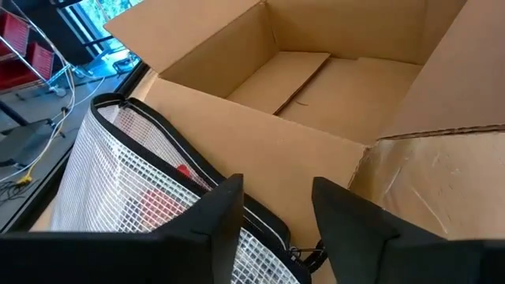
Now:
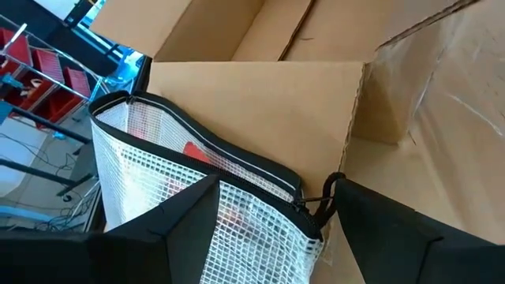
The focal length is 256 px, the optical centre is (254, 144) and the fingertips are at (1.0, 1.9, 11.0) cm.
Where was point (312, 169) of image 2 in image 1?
[302, 224]
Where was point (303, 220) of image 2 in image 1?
[300, 270]
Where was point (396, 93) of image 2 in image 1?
[379, 176]
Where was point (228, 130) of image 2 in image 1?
[223, 165]
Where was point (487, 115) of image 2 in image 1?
[438, 214]
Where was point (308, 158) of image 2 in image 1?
[299, 213]
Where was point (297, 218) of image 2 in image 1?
[294, 266]
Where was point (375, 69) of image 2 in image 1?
[372, 154]
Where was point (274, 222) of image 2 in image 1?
[268, 265]
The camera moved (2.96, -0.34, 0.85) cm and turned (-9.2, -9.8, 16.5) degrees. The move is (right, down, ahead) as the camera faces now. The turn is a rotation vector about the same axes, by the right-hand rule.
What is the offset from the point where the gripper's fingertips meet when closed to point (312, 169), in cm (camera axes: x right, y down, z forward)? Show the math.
In image 1: (302, 224)
Lens distortion: small
Corrected for the turn = (302, 224) rotated by (9.2, 9.8, -16.5) degrees = (362, 161)
Parallax in x = 362 - 312 = 50 px
Pixels from centre = 362 - 254 = 108 px
Depth = (focal length · move right - pixels from centre · move ahead) / parallax = (256 · 2.96 - 108 · 0.85) / 50 = (757.76 - 91.8) / 50 = 665.96 / 50 = 13.3 cm
Right of the camera = (x - centre x) · depth / focal length = (312 - 254) · 13.3 / 256 = 3.0 cm
Down from the camera = (y - centre y) · depth / focal length = (169 - 144) · 13.3 / 256 = 1.3 cm
From the fingertips = (right, down, depth) - fingertips = (3.0, 1.3, 13.3) - (1.0, 1.9, 11.0) = (2.0, -0.6, 2.3) cm
Between the fingers? no
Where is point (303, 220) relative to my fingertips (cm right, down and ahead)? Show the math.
In image 1: (300, 270)
Lens distortion: small
Corrected for the turn = (300, 270) rotated by (9.2, 9.8, -16.5) degrees = (371, 204)
Parallax in x = 371 - 303 = 68 px
Pixels from centre = 371 - 254 = 117 px
Depth = (focal length · move right - pixels from centre · move ahead) / parallax = (256 · 2.96 - 117 · 0.85) / 68 = (757.76 - 99.45) / 68 = 658.31 / 68 = 9.7 cm
Right of the camera = (x - centre x) · depth / focal length = (303 - 254) · 9.7 / 256 = 1.9 cm
Down from the camera = (y - centre y) · depth / focal length = (220 - 144) · 9.7 / 256 = 2.9 cm
From the fingertips = (right, down, depth) - fingertips = (1.9, 2.9, 9.7) - (1.0, 1.9, 11.0) = (0.9, 1.0, -1.3) cm
Between the fingers? yes
